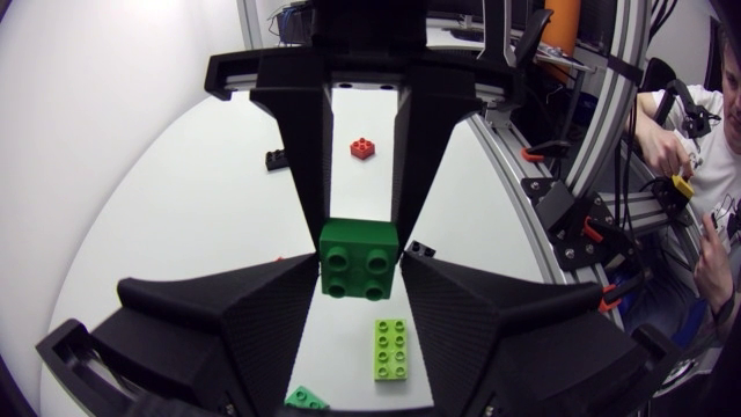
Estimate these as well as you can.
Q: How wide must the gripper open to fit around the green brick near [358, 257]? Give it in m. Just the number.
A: 0.031
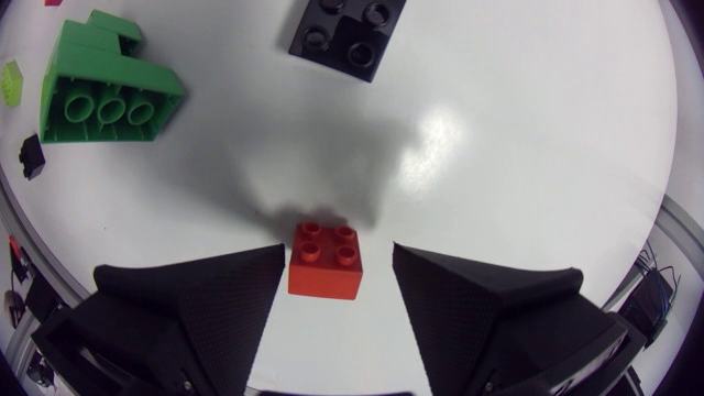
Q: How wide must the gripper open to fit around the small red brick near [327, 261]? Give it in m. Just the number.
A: 0.030
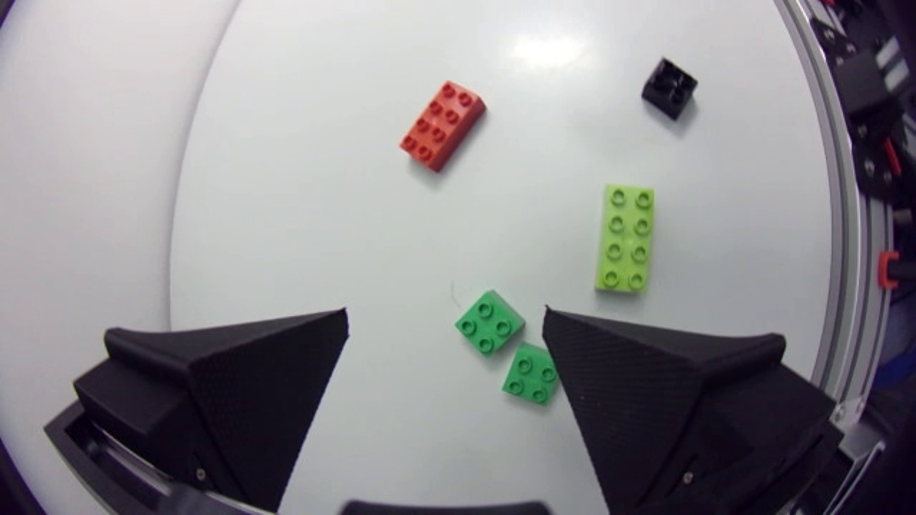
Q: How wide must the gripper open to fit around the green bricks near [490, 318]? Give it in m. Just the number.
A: 0.035
